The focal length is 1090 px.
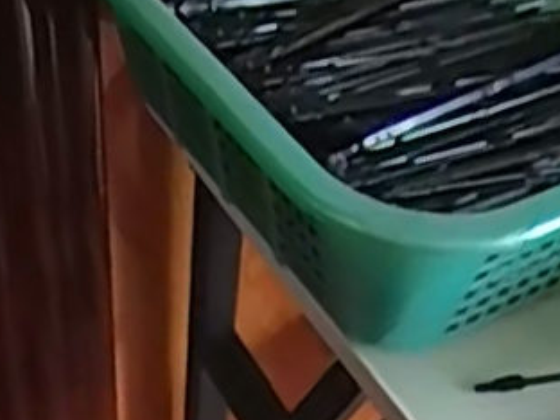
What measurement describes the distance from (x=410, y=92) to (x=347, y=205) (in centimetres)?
10.6

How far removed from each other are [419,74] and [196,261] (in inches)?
12.25

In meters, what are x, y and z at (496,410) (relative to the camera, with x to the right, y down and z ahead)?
(0.085, 0.078, 0.429)

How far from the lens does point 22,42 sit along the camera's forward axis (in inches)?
23.45

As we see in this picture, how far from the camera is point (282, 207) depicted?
0.444 meters

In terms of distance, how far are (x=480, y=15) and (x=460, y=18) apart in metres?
0.014

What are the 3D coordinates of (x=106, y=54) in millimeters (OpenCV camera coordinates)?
(-100, -90, 625)

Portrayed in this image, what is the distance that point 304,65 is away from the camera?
45.9 cm

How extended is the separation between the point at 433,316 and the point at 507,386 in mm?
42

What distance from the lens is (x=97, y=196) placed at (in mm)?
701

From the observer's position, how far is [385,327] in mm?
436

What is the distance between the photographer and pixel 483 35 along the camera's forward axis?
51.2cm

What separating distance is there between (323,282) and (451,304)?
0.182 feet

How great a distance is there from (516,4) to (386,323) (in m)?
0.199

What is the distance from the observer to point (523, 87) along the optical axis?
463 mm

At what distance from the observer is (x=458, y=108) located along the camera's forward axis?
44.3 centimetres

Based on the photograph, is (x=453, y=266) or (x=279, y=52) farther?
(x=279, y=52)

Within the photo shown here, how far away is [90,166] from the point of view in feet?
2.246

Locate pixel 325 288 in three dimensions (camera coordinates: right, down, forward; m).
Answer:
(0.019, 0.032, 0.446)

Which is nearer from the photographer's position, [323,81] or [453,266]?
[453,266]
